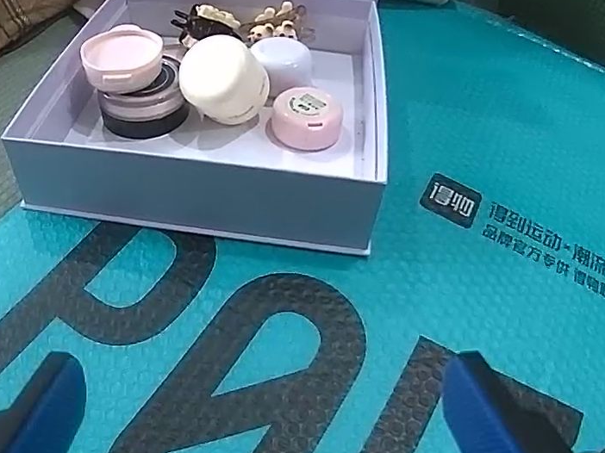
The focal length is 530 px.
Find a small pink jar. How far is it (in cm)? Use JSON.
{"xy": [307, 117], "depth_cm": 34.2}
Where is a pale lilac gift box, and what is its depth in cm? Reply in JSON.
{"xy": [182, 199], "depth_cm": 28.9}
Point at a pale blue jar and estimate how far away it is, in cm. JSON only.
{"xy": [283, 58], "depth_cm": 36.8}
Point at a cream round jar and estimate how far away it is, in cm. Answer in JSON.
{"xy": [222, 83], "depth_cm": 32.3}
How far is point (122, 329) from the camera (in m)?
0.27
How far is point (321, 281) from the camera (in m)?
0.29
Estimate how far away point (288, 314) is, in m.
0.28
